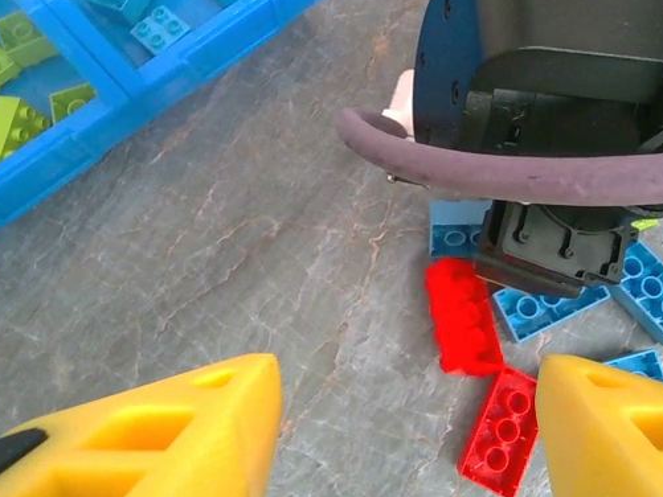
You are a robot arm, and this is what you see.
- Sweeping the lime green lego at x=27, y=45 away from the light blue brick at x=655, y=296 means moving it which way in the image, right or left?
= left
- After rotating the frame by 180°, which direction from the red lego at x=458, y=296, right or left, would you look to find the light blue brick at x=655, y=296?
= left
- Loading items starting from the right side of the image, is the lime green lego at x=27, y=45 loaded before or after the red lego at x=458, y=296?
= after
